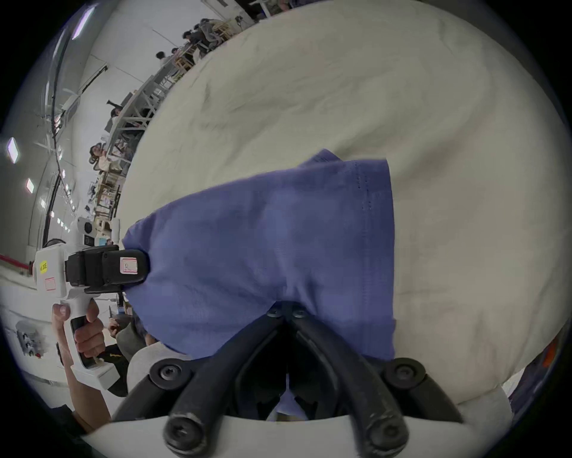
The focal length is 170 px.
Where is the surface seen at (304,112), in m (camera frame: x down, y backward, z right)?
(-0.127, -0.155, 0.020)

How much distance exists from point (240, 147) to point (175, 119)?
0.413m

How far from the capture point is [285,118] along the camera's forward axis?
0.542 feet

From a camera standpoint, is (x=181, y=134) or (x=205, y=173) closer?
(x=205, y=173)

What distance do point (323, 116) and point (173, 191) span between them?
266 mm

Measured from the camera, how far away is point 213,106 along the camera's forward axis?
26.3cm

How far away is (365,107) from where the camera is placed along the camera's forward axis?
0.124 meters

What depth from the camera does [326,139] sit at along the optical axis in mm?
138

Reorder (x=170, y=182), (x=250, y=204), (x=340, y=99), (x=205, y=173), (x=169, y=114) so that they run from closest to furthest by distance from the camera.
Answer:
1. (x=250, y=204)
2. (x=340, y=99)
3. (x=205, y=173)
4. (x=170, y=182)
5. (x=169, y=114)

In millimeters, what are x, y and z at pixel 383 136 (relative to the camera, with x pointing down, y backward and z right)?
(-81, -117, 85)

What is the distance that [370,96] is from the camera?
0.405 feet

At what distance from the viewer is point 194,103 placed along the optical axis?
33.3cm

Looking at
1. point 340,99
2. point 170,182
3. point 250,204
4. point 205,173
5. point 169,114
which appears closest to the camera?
point 250,204

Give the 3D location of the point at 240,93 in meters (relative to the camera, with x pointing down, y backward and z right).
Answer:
(-0.238, -0.228, -0.079)

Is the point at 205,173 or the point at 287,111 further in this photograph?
the point at 205,173

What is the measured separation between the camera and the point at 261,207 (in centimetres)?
10.2

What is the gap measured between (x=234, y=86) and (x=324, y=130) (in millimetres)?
258

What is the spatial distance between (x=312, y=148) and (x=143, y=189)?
1.670ft

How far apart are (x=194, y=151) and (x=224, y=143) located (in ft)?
0.276

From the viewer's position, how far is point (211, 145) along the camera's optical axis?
0.224 metres

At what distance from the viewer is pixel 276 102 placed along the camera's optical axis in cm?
17.9

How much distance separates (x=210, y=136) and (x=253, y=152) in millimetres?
122
